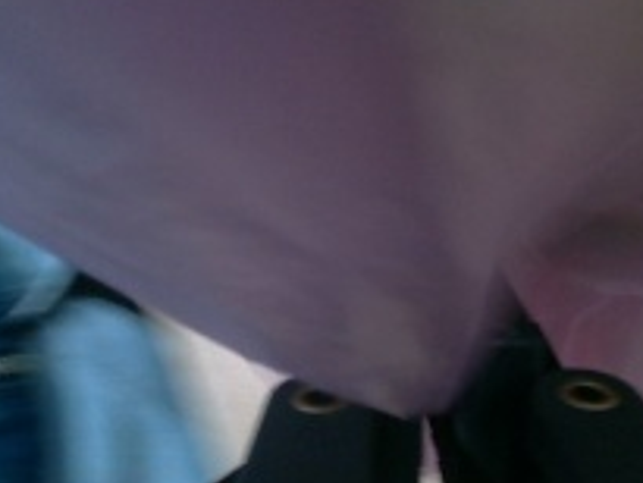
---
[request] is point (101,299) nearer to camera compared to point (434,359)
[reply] no
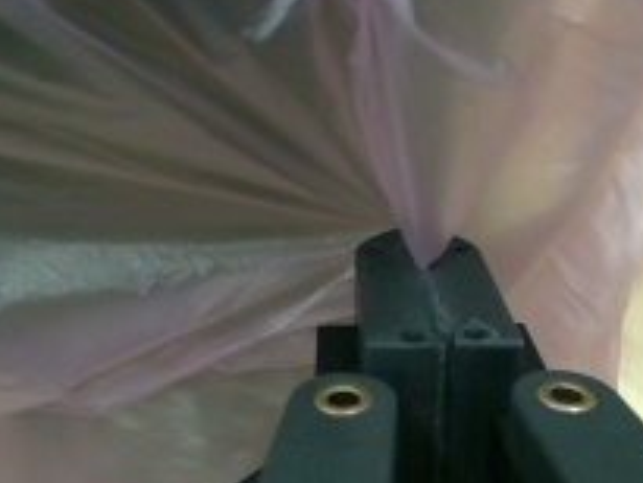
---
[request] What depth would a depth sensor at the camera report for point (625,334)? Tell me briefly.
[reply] Looks like 243 mm.
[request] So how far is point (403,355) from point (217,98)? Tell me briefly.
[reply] About 47 mm apart.
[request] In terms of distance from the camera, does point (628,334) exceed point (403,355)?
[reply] yes
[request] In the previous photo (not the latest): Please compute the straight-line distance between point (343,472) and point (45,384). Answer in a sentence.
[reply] That's roughly 188 mm.
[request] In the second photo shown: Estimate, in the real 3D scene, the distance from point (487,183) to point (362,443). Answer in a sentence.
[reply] They're about 60 mm apart.
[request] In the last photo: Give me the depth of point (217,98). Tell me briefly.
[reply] About 100 mm from the camera.
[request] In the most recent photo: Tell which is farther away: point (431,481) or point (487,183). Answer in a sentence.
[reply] Point (487,183) is further away.
